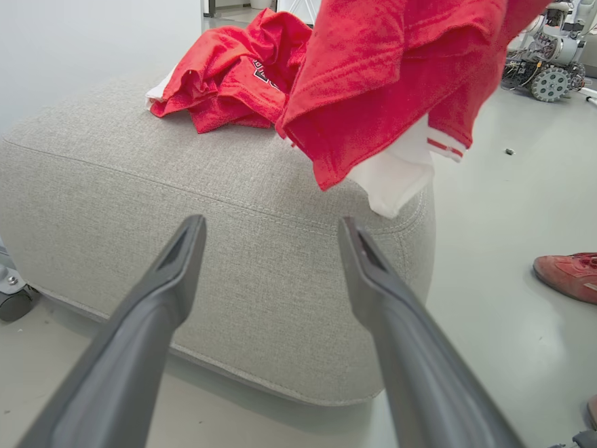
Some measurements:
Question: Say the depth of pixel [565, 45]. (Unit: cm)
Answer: 205.8 cm

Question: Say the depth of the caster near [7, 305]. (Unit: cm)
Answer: 49.0 cm

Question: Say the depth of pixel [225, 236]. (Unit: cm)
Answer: 30.3 cm

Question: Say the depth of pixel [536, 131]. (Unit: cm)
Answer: 164.0 cm

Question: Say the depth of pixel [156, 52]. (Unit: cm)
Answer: 96.0 cm

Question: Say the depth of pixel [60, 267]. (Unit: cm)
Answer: 38.2 cm

